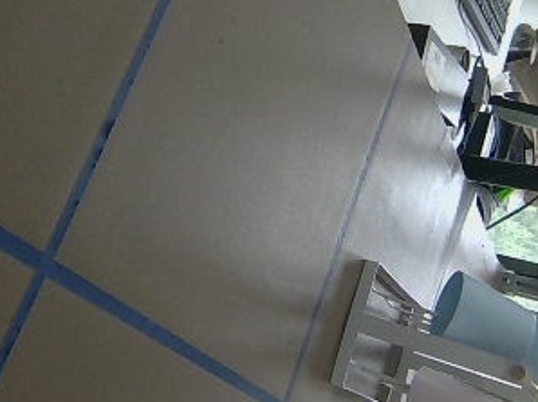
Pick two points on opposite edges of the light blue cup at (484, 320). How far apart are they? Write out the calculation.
Physical span ≈ 5.8 cm
Edges: (476, 346), (496, 290)
Span in pixels = √((496 − 476)² + (346 − 290)²) = 59 px
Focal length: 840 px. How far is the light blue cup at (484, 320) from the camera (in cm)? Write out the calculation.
Depth = focal length × physical span ÷ span in pixels = 840 × 5.8 ÷ 59 = 82.6 cm
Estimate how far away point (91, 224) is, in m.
0.47
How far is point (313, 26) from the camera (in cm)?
67.8
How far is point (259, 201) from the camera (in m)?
0.64
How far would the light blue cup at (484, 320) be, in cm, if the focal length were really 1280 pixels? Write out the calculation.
Depth = focal length × physical span ÷ span in pixels = 1280 × 5.8 ÷ 59 = 125.8 cm
